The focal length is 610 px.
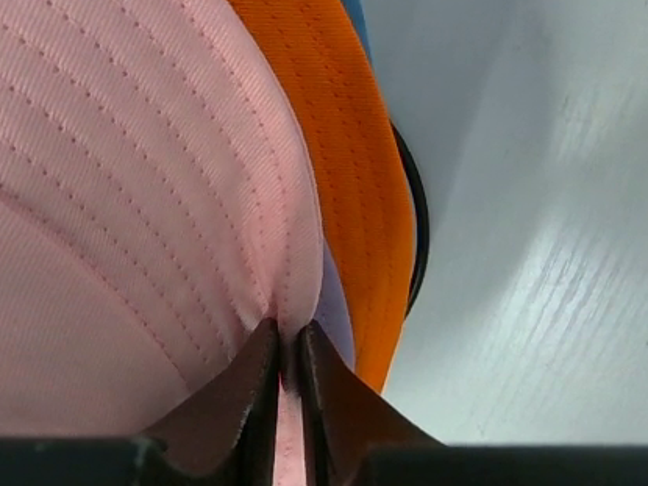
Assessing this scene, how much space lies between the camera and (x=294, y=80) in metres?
0.149

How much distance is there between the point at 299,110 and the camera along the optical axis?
0.152m

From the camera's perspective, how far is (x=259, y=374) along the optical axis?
10.7cm

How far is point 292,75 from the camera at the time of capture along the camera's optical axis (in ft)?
0.489

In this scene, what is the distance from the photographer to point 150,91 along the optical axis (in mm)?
132

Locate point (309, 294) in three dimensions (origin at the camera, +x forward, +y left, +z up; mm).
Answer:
(143, 4, -12)

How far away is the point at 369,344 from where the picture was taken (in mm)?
175

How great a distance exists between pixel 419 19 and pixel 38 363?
194mm

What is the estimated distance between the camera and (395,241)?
6.49 inches

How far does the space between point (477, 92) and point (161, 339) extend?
0.539 ft

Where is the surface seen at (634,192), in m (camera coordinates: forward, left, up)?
(0.230, -0.111, 0.018)

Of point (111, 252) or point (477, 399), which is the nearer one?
point (111, 252)

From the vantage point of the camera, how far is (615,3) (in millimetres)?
221

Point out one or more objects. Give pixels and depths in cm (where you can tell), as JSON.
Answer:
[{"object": "pink brim", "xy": [25, 111], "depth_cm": 12.6}, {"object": "black wire stand", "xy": [422, 224]}]

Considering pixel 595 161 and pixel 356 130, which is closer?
pixel 356 130

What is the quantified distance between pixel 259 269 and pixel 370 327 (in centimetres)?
4.1

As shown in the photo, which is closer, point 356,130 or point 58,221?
point 58,221

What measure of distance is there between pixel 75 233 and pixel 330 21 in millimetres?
75
